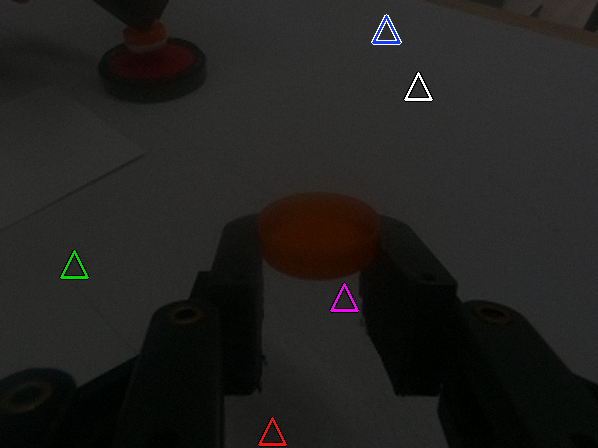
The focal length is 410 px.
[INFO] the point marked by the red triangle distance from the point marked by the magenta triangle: 56 mm
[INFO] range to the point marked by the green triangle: 164 mm
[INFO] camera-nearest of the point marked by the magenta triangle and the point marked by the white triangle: the point marked by the magenta triangle
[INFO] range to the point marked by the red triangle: 125 mm
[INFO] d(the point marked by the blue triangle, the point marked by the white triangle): 94 mm
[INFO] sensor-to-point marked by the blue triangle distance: 343 mm
